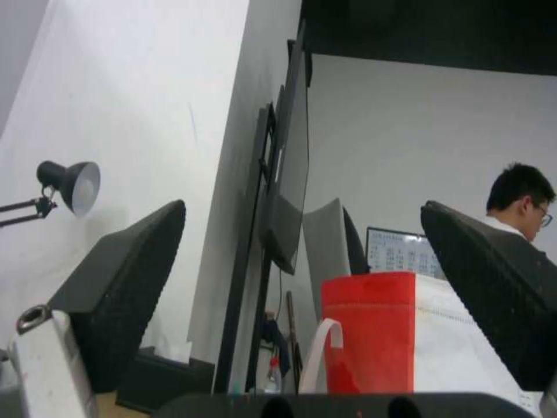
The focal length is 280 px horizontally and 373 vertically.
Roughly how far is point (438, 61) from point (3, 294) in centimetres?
405.9

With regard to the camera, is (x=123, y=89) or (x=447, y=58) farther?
(x=447, y=58)

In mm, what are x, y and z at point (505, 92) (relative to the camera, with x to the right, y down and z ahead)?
(2545, -991, 3152)

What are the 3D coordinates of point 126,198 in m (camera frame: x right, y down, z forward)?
(-0.535, -0.028, 0.978)

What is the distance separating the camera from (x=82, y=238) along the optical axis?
97.0 centimetres

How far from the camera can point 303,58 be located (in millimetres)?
1018

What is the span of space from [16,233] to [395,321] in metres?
1.291

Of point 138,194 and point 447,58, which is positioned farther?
point 447,58

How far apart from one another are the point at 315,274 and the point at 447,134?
216.7cm

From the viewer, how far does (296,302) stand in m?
2.873

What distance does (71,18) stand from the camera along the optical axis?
3.852ft

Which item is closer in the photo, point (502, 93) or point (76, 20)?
point (76, 20)

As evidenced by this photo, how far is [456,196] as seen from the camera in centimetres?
290.8

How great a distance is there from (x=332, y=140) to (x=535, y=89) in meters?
2.283

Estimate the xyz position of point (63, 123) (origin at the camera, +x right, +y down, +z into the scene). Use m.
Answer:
(-0.834, -0.246, 1.073)

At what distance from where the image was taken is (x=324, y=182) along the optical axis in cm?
314.3

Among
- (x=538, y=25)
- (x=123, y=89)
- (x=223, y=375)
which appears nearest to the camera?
(x=223, y=375)

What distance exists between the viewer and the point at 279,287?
9.238 feet

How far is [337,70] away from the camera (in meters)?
3.495

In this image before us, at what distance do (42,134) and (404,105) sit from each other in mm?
3292

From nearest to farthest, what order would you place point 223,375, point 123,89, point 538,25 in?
point 223,375, point 123,89, point 538,25

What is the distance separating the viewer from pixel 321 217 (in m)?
1.884

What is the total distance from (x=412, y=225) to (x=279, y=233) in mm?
2383
